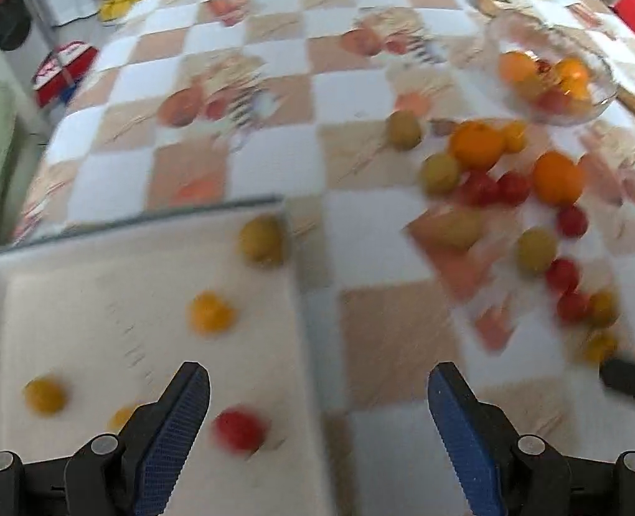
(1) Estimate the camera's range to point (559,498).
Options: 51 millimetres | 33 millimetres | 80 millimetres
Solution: 51 millimetres
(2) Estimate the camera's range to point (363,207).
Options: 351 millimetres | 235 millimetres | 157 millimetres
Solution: 235 millimetres
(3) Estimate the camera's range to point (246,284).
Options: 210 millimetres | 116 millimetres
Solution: 210 millimetres
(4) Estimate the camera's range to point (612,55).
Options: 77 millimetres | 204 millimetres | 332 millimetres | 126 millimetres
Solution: 332 millimetres
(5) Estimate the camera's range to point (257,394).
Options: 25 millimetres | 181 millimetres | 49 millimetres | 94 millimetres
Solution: 181 millimetres
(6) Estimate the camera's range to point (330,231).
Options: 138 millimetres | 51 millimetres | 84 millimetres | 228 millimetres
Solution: 228 millimetres
